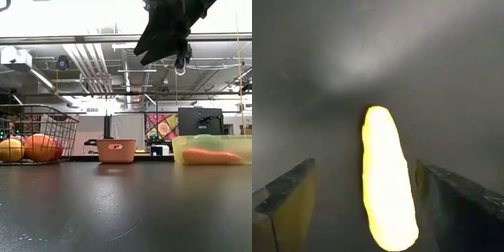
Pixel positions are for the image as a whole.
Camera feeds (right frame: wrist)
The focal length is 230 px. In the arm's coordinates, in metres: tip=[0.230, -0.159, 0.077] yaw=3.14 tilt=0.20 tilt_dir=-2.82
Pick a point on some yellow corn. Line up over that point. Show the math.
Yellow corn: pixel (387, 183)
Spot straight below the gripper: (338, 123)
Offset right in the picture ≈ 0.033 m
Offset up in the picture ≈ -0.042 m
Picture right, in the arm's axes = (cos(yaw), sin(yaw)) = (cos(3.14), sin(3.14)) = (-1.000, 0.002)
Picture up, in the arm's axes = (-sin(yaw), cos(yaw)) = (-0.002, -1.000)
Move = offset right × picture right + offset up × picture up = 0.033 × (-1.000, 0.002) + (-0.042) × (-0.002, -1.000) = (-0.033, 0.042) m
New position = tip + move = (0.230, -0.159) + (-0.033, 0.042) = (0.197, -0.117) m
Distance to move = √((-0.033)² + 0.042²) = 0.053 m
Lined up before the move (within 0.02 m)? 0.053 ≥ 0.02, so no
